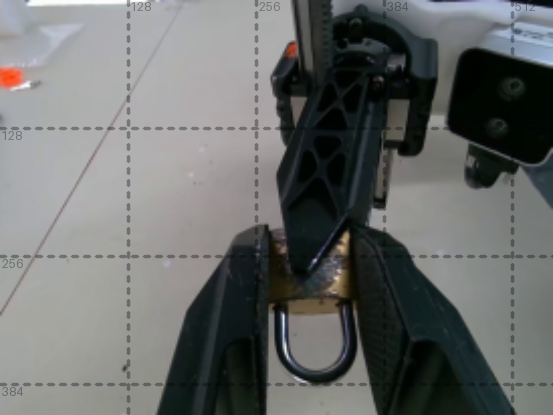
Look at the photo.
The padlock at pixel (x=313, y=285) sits 8.6 cm from the camera.
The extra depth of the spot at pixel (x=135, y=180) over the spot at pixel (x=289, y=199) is 18.3 cm.
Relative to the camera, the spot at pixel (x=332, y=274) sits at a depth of 8.8 cm.
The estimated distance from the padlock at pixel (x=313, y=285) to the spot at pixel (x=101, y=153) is 28.8 cm.
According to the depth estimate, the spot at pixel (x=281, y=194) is 10.2 cm from the camera.
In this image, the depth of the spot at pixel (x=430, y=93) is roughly 12.4 cm.
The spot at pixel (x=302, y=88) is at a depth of 13.2 cm.
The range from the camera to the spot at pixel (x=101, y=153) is 30.9 cm.
